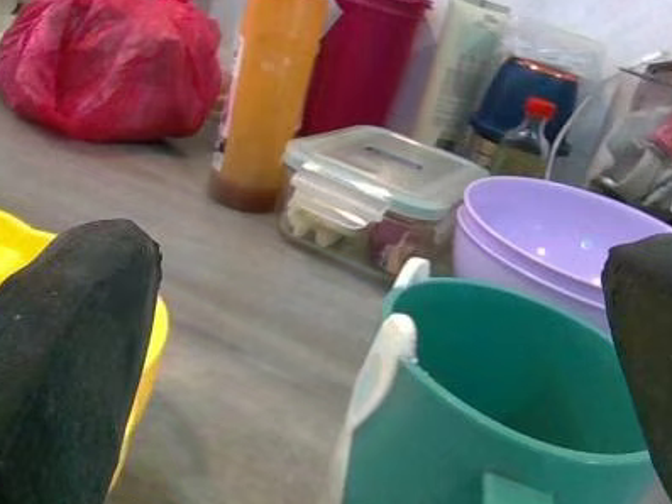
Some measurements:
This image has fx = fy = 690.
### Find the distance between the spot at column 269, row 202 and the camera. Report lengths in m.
0.479 meters

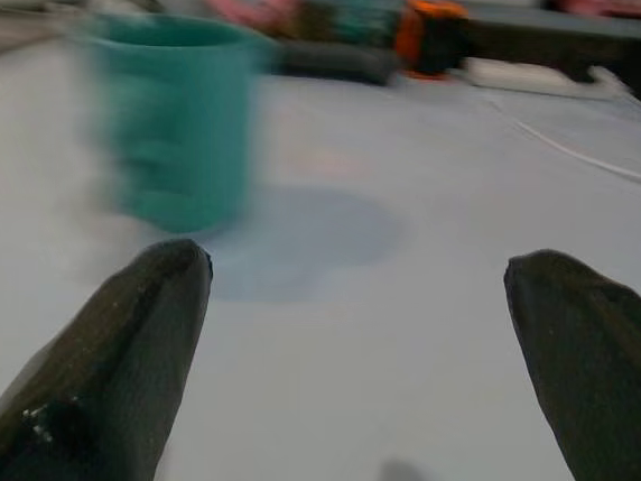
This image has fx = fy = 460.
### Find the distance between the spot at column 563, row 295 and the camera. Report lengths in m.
0.078 meters

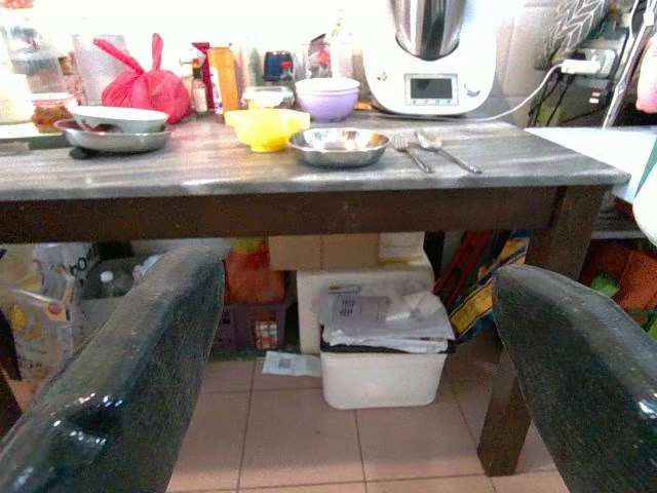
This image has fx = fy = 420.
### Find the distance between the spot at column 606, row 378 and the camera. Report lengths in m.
0.063 meters

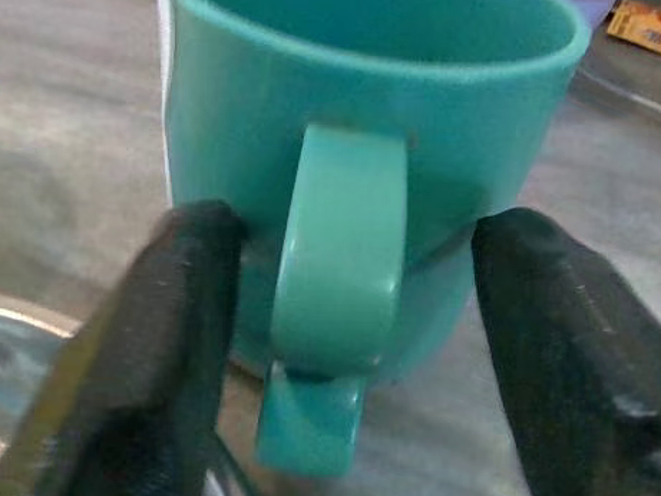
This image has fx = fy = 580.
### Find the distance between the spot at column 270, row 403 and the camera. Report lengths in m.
0.089 meters

